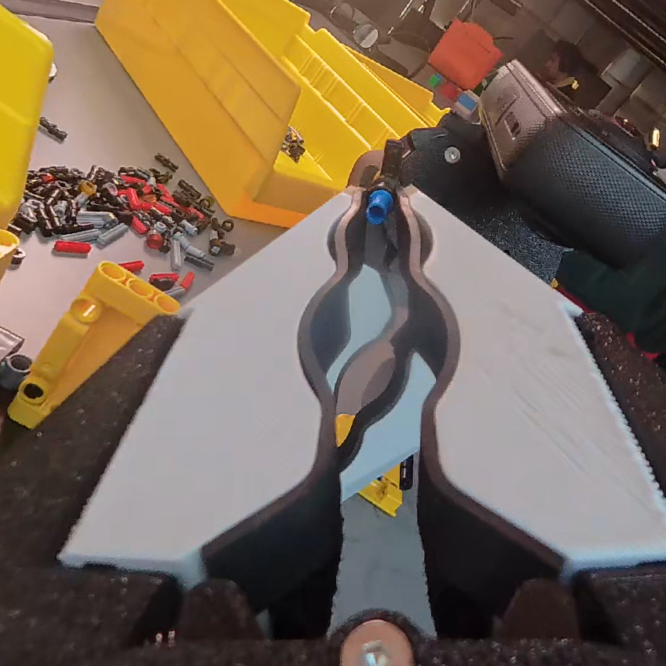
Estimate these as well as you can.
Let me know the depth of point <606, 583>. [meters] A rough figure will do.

Approximately 0.06 m.

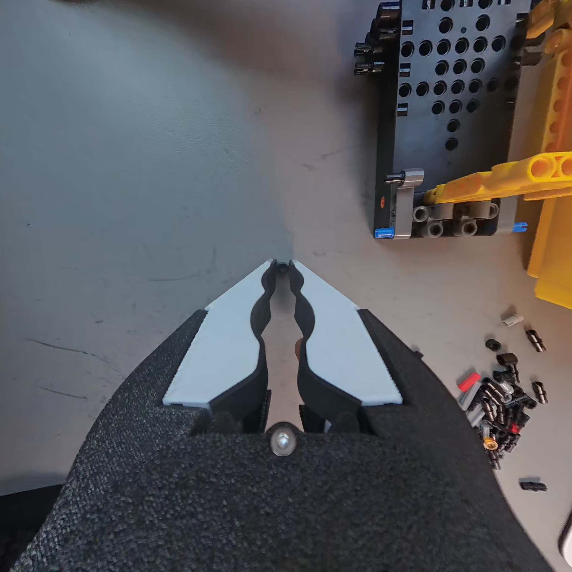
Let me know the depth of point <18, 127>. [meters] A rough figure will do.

Approximately 0.14 m.

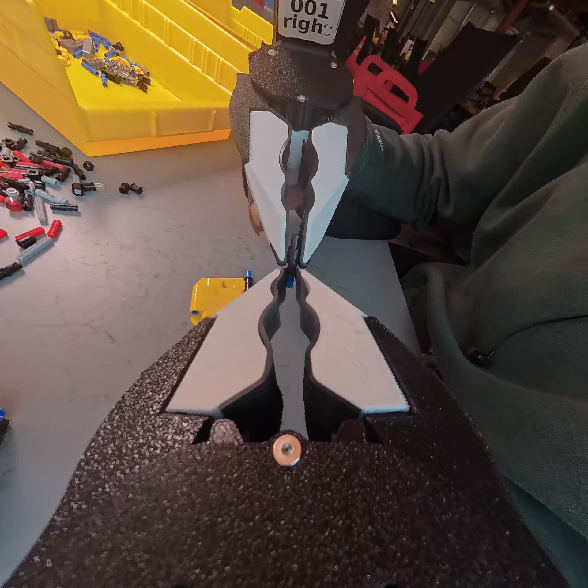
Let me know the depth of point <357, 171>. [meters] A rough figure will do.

Approximately 0.30 m.

